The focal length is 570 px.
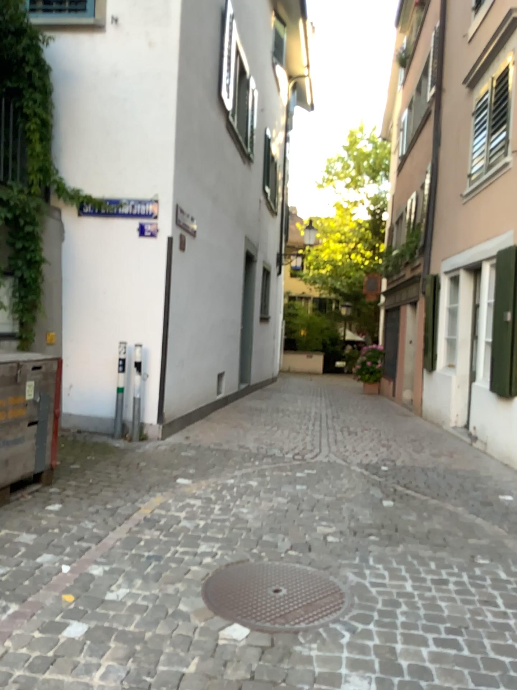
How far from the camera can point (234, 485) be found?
14.7 ft

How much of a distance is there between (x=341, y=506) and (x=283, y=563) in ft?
3.67

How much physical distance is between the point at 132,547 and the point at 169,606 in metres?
0.70

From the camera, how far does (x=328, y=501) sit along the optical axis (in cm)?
418

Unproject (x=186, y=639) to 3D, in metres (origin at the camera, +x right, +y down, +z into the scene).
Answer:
(-0.29, 1.20, 2.26)

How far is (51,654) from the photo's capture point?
211cm

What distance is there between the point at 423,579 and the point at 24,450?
266cm

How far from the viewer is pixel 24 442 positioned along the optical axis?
12.7ft

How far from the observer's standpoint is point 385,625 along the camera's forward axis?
244cm

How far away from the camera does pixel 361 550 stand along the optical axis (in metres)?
3.28

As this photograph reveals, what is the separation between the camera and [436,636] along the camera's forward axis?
2.36 metres

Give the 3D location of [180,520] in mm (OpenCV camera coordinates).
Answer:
(-490, 1161, 3611)

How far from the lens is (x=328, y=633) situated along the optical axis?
2.36 m

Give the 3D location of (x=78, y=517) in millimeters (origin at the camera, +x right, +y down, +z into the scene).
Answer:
(-1122, 1126, 3553)

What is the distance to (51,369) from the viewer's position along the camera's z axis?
4.03 m
